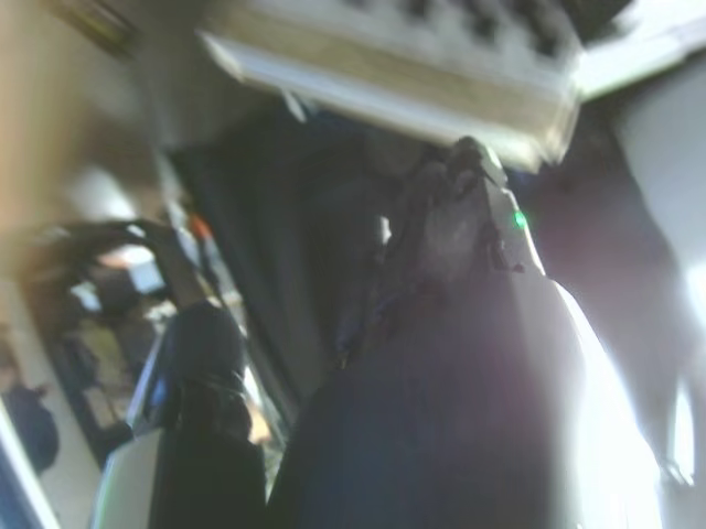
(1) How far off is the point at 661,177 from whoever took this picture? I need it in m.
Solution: Roughly 0.406 metres
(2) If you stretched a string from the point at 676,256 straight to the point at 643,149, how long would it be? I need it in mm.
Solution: Roughly 130 millimetres
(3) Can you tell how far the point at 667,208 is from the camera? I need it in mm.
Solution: Roughly 406 millimetres
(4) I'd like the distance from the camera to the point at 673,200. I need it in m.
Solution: Roughly 0.398 metres
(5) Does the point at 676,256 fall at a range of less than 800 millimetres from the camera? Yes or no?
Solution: Yes
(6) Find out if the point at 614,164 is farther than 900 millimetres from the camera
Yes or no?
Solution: No
